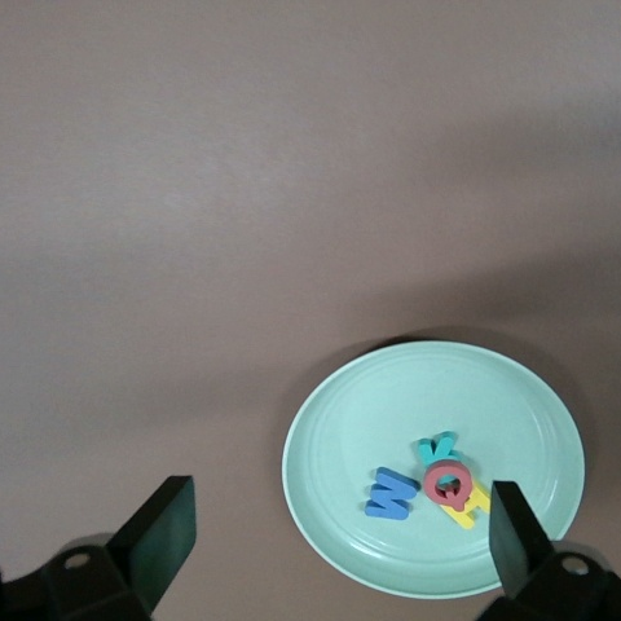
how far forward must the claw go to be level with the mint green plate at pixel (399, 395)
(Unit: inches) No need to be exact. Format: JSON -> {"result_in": 7}
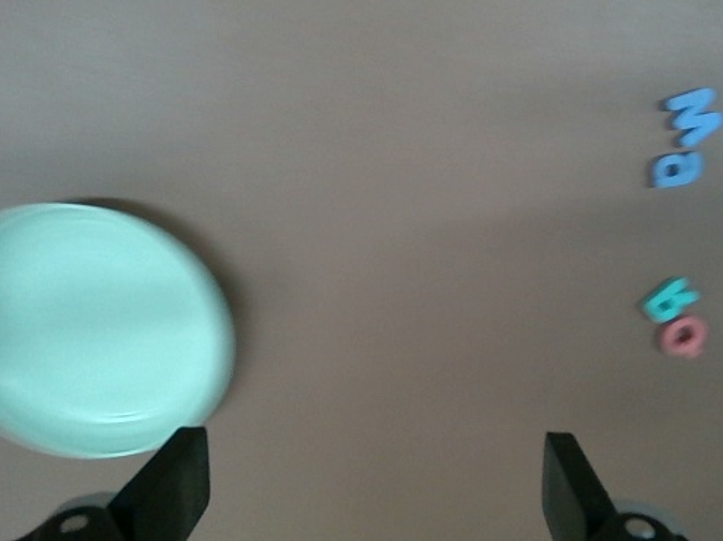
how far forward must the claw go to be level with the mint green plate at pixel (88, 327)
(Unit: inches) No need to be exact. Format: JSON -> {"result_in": 10}
